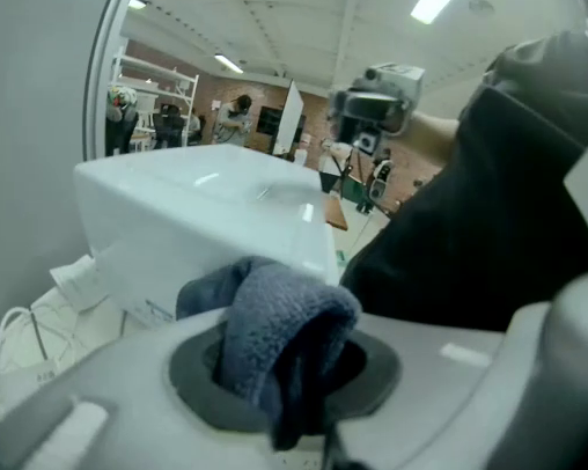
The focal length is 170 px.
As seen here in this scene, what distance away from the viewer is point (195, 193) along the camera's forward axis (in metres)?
0.15

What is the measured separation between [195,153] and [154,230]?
21.7 centimetres

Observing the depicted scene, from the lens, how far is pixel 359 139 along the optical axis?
0.840 feet

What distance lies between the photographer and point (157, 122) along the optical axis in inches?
60.31

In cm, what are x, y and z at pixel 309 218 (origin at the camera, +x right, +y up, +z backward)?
(1.7, 1.8, -18.8)

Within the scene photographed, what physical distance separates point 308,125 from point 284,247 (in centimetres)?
468.7

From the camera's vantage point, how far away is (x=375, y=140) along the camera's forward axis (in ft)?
0.79

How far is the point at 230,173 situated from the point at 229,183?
47 millimetres

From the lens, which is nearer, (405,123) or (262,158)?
(405,123)

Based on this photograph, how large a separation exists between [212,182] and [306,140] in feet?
14.71

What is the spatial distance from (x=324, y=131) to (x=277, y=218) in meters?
4.65

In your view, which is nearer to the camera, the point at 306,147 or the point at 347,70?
the point at 347,70

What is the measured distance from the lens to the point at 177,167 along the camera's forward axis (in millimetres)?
186

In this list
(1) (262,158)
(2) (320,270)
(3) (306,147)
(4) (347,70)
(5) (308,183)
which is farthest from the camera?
(3) (306,147)

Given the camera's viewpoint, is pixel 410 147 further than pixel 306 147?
No

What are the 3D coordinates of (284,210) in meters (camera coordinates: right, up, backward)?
(-0.010, 0.027, -0.184)

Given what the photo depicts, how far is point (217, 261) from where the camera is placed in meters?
0.12

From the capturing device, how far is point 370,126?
237 mm

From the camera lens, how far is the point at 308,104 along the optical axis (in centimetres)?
366.3

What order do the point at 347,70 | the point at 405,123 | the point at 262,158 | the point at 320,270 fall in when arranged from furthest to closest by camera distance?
the point at 347,70 → the point at 262,158 → the point at 405,123 → the point at 320,270

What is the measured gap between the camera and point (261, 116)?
378.0 centimetres

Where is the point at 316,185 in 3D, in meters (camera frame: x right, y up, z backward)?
(0.046, 0.096, -0.333)

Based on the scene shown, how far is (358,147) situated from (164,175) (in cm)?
29.0
